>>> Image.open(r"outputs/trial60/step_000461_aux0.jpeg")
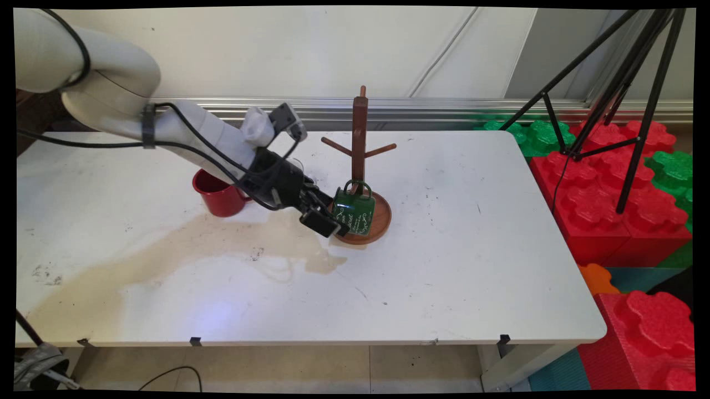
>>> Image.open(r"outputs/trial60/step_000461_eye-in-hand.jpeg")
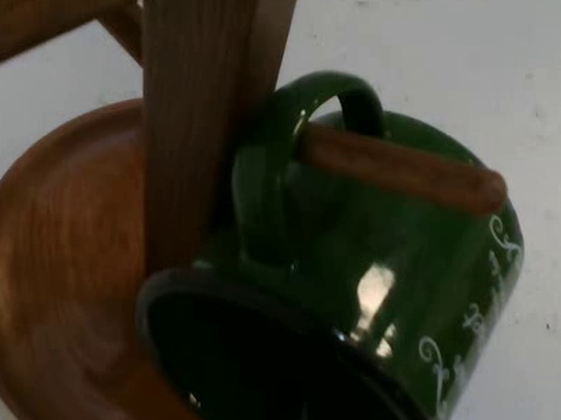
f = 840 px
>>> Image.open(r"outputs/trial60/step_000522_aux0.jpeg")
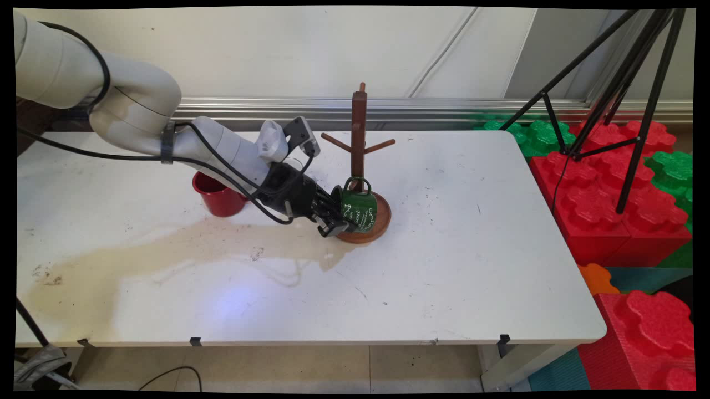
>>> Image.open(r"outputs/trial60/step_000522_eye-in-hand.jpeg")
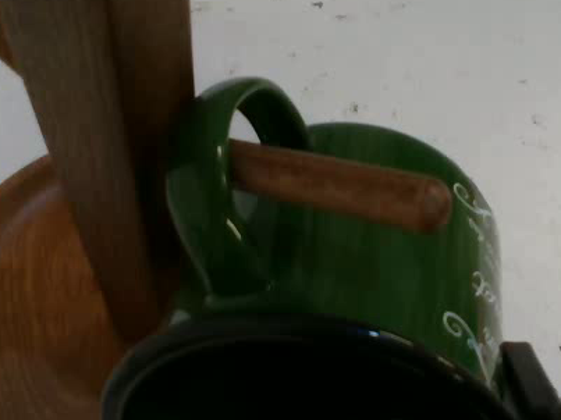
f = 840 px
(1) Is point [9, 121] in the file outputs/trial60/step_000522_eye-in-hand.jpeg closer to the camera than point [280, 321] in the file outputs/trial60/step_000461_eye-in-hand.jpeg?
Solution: Nope
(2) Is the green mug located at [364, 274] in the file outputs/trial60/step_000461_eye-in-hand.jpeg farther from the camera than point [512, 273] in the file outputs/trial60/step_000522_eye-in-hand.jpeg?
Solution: Nope
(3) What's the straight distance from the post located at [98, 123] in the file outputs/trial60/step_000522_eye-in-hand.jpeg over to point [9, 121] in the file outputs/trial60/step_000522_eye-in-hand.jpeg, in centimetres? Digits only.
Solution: 20.3
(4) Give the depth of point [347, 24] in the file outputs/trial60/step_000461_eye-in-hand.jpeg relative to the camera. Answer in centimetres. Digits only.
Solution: 39.7
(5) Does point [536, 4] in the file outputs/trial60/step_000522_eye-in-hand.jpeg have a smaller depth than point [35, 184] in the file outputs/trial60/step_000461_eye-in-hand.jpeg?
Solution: Nope
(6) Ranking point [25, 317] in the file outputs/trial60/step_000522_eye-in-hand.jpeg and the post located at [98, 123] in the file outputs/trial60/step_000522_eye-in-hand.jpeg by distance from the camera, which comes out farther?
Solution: point [25, 317] in the file outputs/trial60/step_000522_eye-in-hand.jpeg
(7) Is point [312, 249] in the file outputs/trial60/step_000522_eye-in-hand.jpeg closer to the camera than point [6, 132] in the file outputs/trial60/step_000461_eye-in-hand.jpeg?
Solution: Yep
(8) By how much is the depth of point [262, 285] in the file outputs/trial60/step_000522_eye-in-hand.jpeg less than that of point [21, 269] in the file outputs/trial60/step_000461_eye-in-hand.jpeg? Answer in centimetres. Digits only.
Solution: 16.1
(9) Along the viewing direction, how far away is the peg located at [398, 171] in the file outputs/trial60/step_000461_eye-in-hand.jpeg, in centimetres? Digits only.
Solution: 16.9
